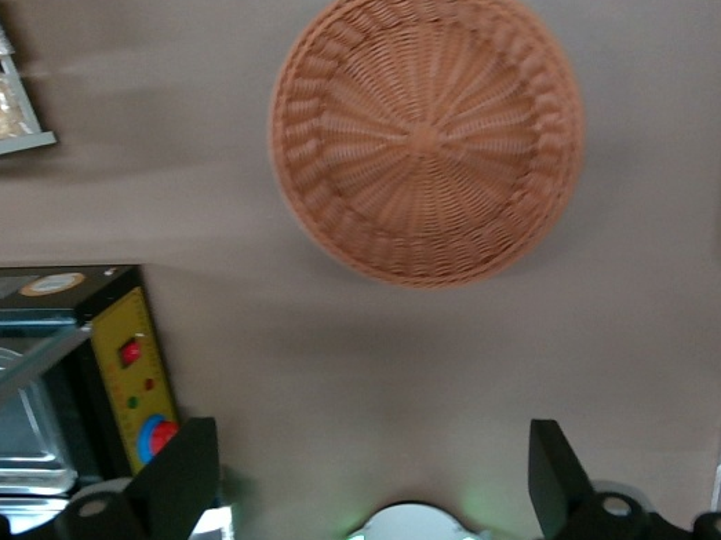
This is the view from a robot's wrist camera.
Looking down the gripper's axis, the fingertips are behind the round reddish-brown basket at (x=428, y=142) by 15.7 in.
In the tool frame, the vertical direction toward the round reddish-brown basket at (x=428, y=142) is up.
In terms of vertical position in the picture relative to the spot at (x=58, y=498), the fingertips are further up.
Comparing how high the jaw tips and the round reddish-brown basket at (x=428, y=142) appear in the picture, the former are lower.
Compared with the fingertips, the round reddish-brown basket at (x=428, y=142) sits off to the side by 1.0 in to the right.
